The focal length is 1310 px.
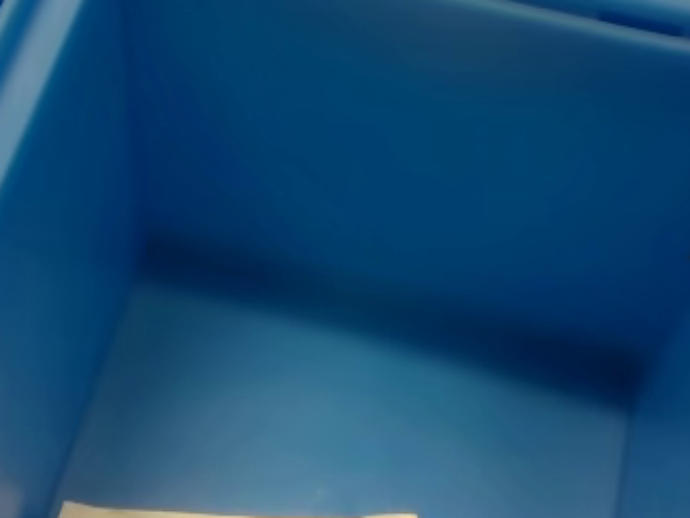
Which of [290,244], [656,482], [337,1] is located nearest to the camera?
[337,1]

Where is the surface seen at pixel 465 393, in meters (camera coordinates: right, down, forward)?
(0.031, 0.035, 0.342)

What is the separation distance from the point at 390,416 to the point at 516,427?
0.105 ft

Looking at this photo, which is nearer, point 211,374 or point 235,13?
point 235,13

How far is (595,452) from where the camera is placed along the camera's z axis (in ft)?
1.11

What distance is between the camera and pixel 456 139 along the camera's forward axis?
0.917ft

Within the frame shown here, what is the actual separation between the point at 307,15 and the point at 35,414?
102mm

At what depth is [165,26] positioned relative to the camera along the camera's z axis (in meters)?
0.27

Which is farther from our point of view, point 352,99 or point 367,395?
point 367,395

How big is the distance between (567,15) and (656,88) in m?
0.03

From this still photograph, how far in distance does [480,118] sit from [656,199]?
0.04 m

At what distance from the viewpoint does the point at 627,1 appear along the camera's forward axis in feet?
0.77

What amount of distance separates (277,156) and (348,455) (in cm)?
8.0

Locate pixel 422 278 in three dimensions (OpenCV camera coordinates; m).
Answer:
(0.020, 0.005, 0.333)

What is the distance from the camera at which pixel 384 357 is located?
345 millimetres

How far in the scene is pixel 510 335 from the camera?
349mm

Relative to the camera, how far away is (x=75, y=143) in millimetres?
257

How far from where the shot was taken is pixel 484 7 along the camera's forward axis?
0.789ft

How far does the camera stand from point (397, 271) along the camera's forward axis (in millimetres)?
334

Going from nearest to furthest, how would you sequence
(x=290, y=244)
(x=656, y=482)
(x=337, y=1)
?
(x=337, y=1) → (x=656, y=482) → (x=290, y=244)

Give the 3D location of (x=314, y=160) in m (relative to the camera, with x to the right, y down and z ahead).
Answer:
(-0.007, -0.022, 0.299)

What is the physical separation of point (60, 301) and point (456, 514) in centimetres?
11.4
